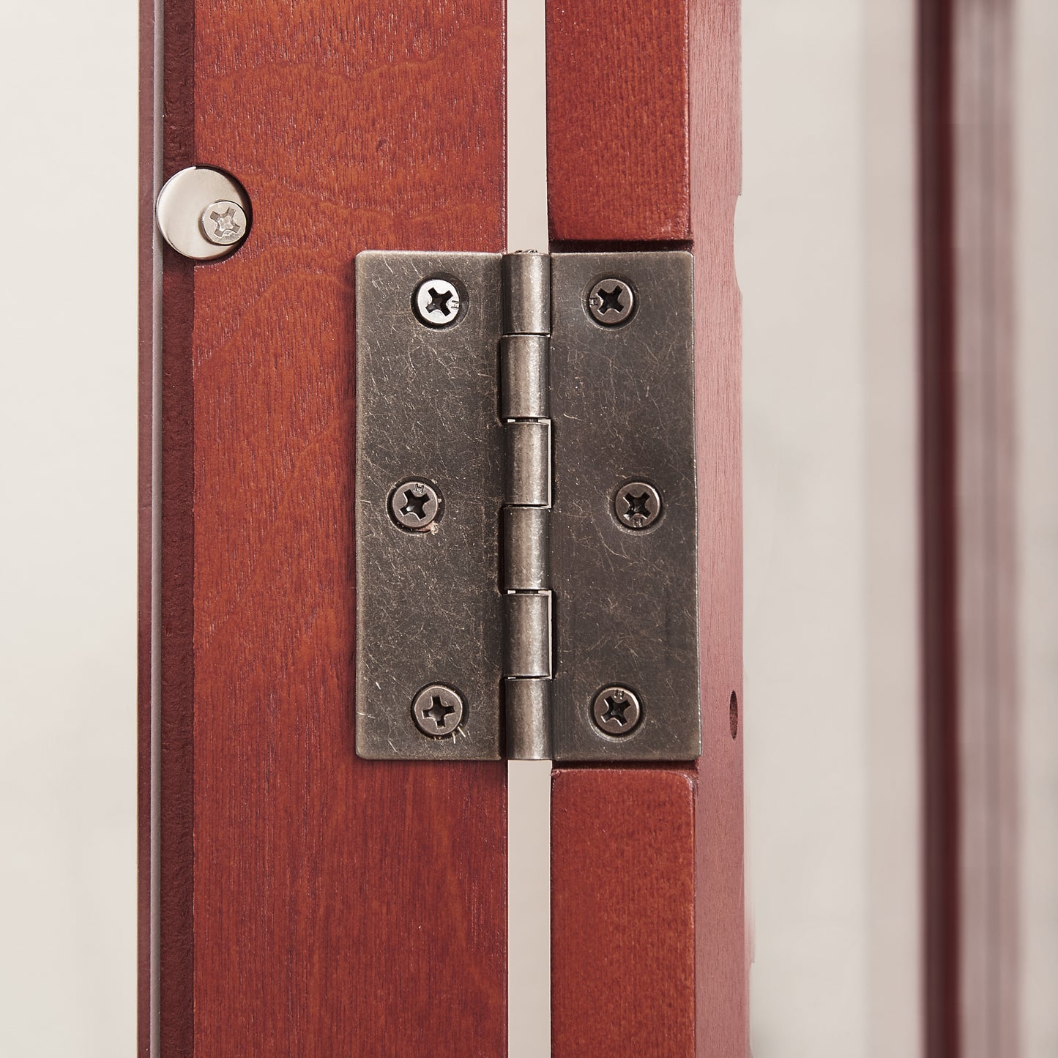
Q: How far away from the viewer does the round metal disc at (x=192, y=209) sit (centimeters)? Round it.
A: 24 centimeters
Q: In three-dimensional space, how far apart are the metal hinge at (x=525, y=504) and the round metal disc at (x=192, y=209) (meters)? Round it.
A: 0.07 meters
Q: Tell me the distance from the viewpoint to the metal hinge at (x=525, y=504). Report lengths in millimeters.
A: 239 millimeters
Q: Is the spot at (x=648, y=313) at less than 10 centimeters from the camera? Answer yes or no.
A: no
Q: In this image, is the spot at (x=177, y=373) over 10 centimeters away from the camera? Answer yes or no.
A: yes
